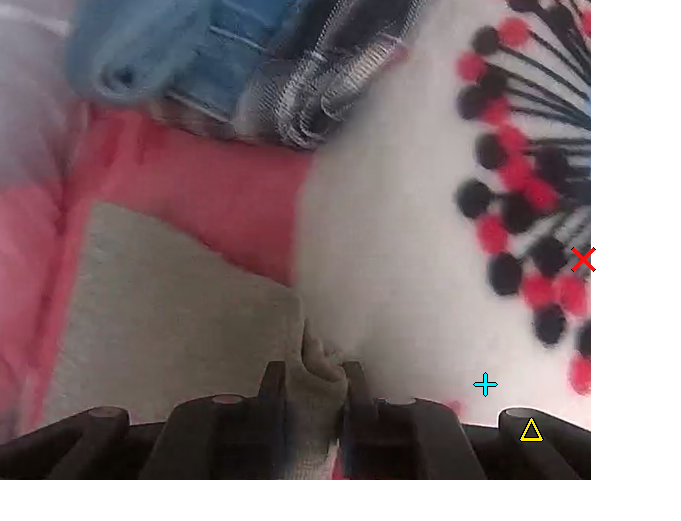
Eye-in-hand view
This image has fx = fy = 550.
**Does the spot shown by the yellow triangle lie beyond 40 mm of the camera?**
Yes.

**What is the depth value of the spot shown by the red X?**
145 mm.

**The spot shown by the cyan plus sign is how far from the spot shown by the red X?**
45 mm.

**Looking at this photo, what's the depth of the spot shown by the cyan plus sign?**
143 mm.

